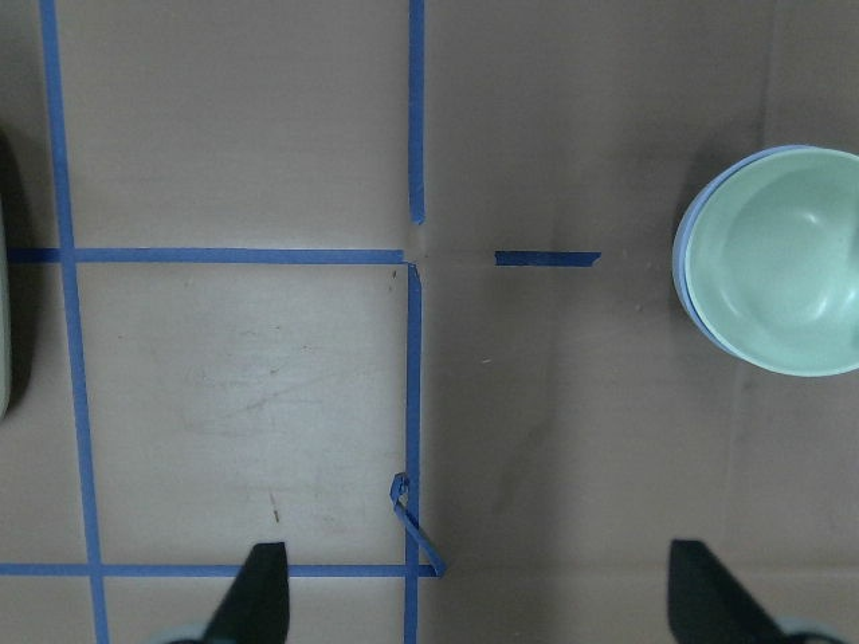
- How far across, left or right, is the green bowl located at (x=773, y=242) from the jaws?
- right: 22.3 cm
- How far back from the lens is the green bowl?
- 42.9 cm
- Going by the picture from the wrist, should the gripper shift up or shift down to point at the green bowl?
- up
